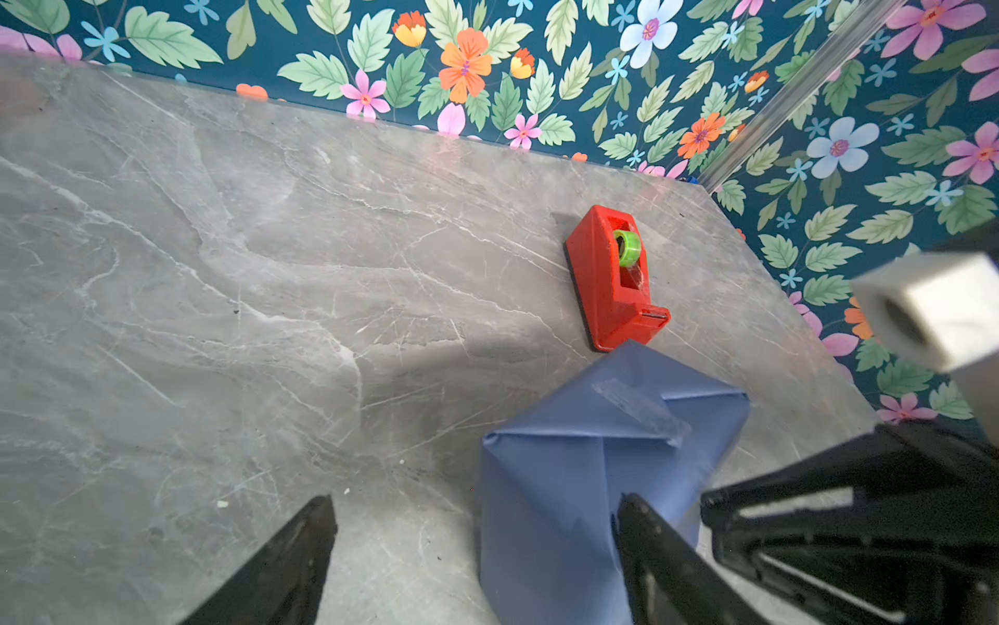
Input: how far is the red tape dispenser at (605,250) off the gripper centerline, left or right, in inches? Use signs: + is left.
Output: -5.6
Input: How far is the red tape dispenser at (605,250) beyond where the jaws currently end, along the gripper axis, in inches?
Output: 12.2
